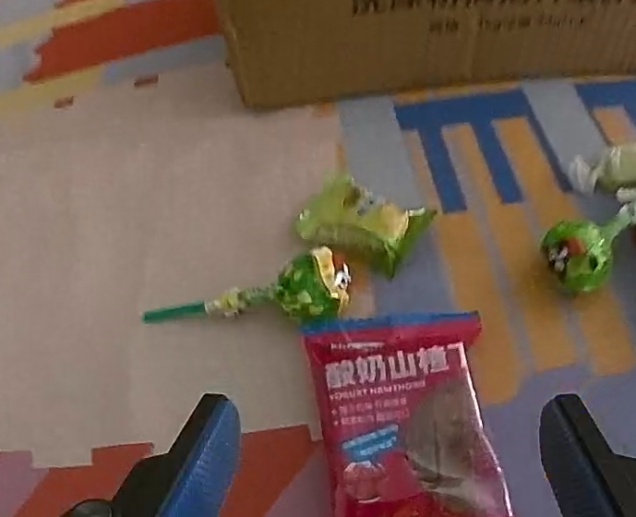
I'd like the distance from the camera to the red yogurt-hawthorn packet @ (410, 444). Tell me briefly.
Approximately 15.4 cm.

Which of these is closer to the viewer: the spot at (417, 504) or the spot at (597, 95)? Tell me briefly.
The spot at (417, 504).

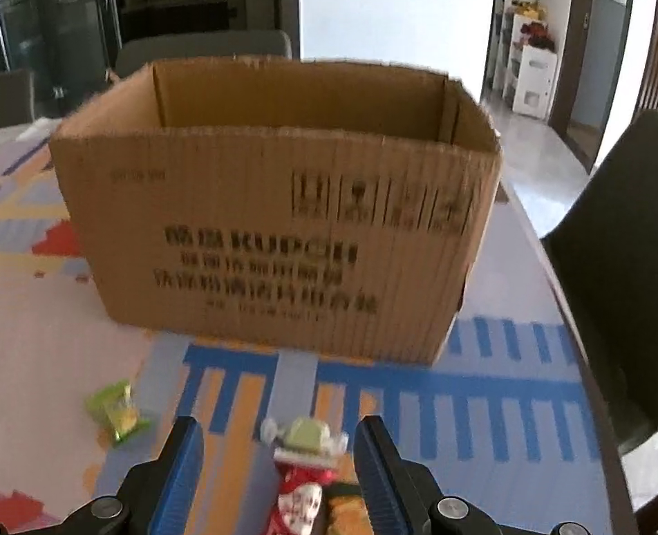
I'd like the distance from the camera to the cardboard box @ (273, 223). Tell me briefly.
Approximately 20.7 cm.

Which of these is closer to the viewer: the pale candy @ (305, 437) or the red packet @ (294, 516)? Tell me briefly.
The red packet.

